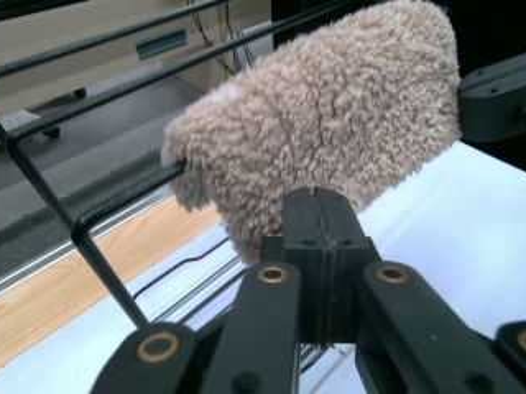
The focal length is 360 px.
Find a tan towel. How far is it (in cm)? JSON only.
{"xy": [334, 119], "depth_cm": 13.4}
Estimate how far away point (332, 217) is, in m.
0.092
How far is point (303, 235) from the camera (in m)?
0.085
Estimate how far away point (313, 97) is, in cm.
13.1
